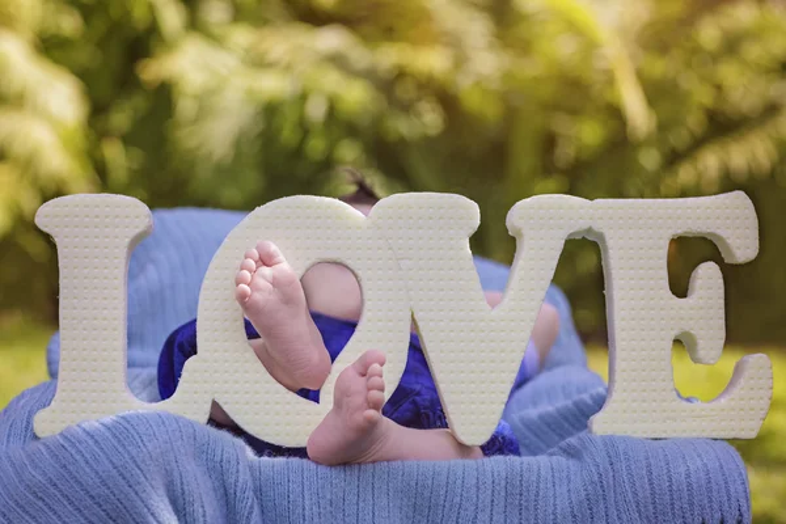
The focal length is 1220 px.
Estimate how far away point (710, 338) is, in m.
0.809
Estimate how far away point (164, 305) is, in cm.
111.6
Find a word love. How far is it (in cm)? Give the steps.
Position in the image: (417, 287)
Edges: (60, 308), (721, 308)
Apparent size = 721 - 60 = 661 px
Physical size ≈ 43.0 cm
Depth = focal length × physical size / apparent size = 1220 × 43.0 / 661 = 79.4 cm
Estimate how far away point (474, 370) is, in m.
0.793
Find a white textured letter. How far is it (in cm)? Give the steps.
Position in the image: (460, 303)
Edges: (442, 195), (489, 436)
Apparent size = √((489 - 442)² + (436 - 195)²) = 246 px
Physical size ≈ 16.0 cm
Depth = focal length × physical size / apparent size = 1220 × 16.0 / 246 = 79.3 cm
